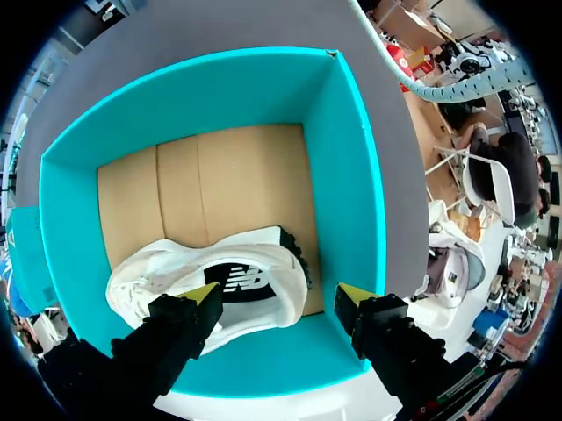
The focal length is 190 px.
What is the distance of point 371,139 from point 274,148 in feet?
0.486

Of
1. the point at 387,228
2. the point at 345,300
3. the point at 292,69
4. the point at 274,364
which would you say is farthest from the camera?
the point at 387,228

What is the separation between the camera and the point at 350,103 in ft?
0.353

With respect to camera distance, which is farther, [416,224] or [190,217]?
[416,224]

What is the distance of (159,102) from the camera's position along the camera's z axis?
0.122 metres

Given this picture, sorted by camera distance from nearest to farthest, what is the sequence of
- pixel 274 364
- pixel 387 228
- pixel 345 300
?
pixel 345 300
pixel 274 364
pixel 387 228

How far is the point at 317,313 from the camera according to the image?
0.825 feet

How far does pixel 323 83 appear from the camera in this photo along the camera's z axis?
0.137 m

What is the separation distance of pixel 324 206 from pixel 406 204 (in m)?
0.177

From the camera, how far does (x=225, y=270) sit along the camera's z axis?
193 mm

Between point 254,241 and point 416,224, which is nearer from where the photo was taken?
point 254,241

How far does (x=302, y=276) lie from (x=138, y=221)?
24.1cm

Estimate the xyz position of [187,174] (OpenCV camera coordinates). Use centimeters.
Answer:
(-12.2, -5.4, 22.1)

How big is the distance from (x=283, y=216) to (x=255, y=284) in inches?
3.64

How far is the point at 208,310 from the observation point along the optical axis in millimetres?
83

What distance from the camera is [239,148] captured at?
22.7 cm

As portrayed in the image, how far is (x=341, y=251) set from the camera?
0.174 metres

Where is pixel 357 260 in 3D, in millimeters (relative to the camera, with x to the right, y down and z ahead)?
(65, 37, 141)

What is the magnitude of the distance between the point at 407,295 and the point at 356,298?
0.322 m

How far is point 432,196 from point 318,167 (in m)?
1.503

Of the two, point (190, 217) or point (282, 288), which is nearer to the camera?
point (282, 288)

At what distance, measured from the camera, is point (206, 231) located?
0.229 m

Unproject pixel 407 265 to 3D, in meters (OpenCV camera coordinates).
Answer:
(0.235, 0.093, 0.274)
